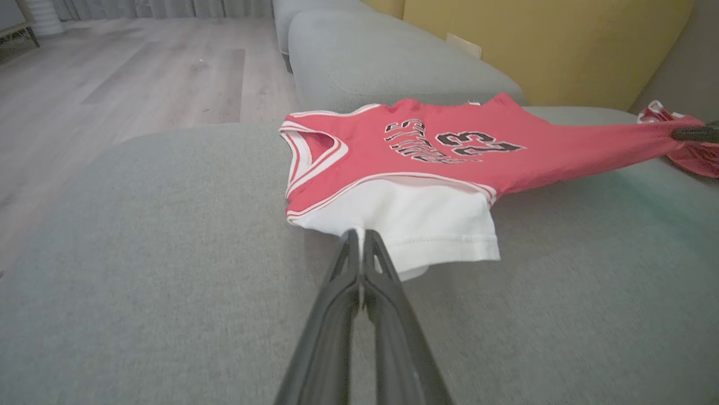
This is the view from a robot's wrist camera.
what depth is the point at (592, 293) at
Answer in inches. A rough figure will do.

About 9 inches.

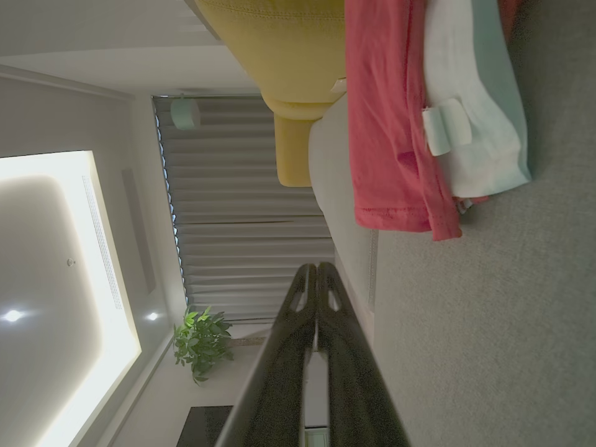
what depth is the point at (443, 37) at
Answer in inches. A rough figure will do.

About 6 inches.

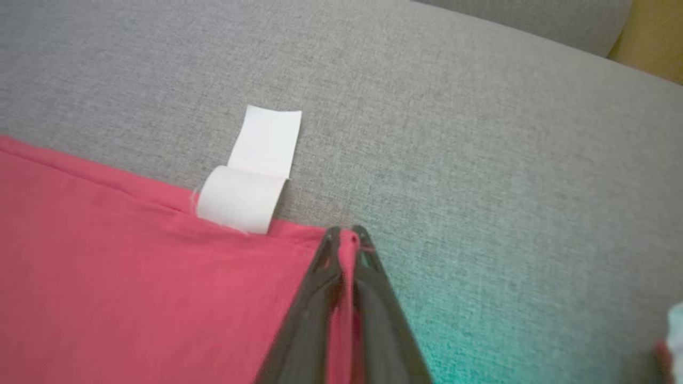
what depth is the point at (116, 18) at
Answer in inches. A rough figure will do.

About 6 inches.

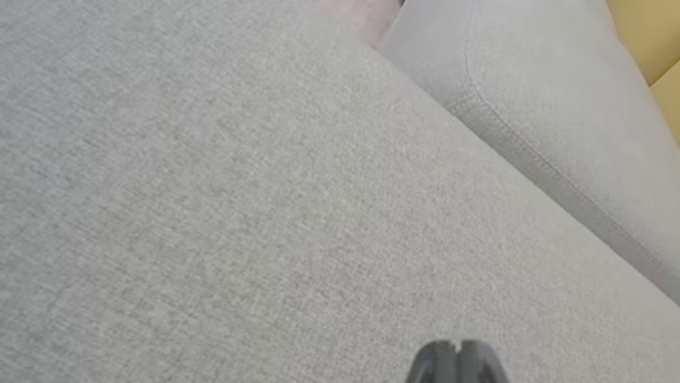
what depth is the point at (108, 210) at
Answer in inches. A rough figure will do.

About 8 inches.

